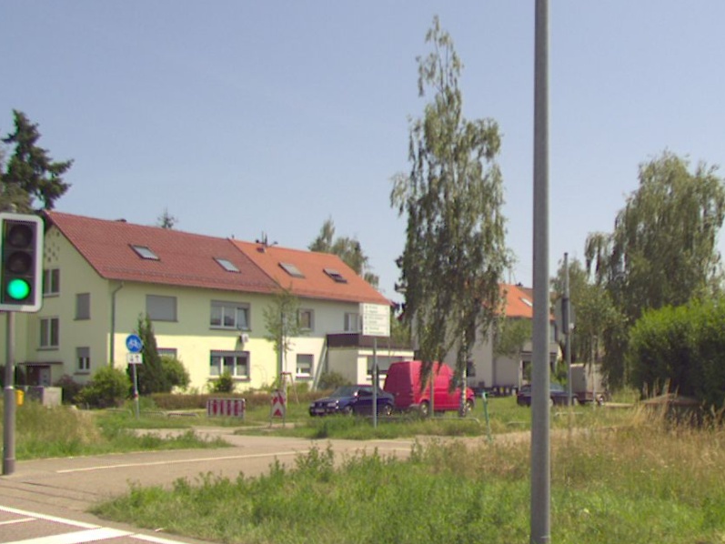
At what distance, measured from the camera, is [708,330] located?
2092cm

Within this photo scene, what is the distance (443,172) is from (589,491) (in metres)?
18.1

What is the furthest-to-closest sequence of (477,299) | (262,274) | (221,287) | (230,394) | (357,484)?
(262,274), (221,287), (230,394), (477,299), (357,484)

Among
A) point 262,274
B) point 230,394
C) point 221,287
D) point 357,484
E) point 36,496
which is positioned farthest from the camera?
point 262,274

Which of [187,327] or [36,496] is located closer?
[36,496]

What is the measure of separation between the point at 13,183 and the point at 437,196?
55262 millimetres

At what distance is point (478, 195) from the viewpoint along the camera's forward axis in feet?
84.4

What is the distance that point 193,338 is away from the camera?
50.1 m

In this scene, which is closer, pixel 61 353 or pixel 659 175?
pixel 659 175

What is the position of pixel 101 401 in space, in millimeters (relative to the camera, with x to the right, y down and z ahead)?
(-12310, 6027, 43586)

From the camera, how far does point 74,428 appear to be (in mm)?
18703

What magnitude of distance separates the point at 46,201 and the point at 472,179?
2306 inches

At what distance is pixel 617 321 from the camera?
112 ft

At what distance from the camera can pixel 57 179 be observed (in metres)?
76.7

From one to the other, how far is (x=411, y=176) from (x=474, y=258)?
316 cm

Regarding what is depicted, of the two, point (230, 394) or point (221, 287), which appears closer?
point (230, 394)

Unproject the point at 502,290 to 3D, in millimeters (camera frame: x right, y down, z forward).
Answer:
(4087, 538, 26148)

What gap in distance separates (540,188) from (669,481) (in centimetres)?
410

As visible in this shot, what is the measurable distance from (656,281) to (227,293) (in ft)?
79.7

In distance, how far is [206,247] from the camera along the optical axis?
57.0 meters

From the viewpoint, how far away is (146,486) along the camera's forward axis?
12213mm

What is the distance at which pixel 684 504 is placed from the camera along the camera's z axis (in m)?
9.02

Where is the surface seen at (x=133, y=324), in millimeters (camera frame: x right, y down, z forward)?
(-11676, 2660, 47350)
